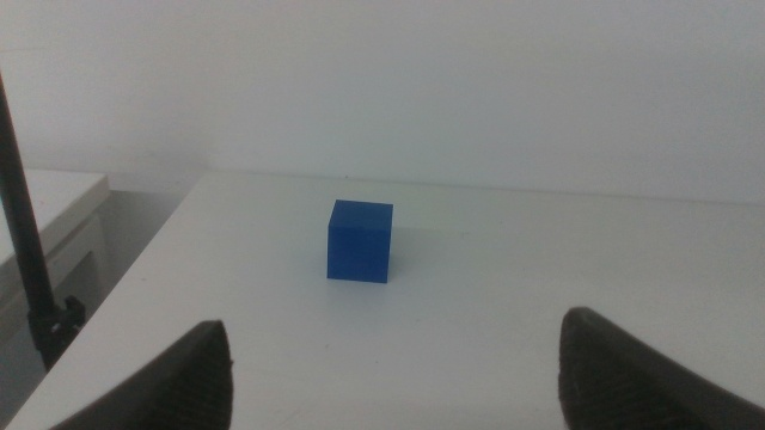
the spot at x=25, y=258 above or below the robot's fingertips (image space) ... above
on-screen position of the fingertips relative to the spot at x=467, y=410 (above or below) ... above
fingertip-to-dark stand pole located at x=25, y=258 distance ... 16.8 inches
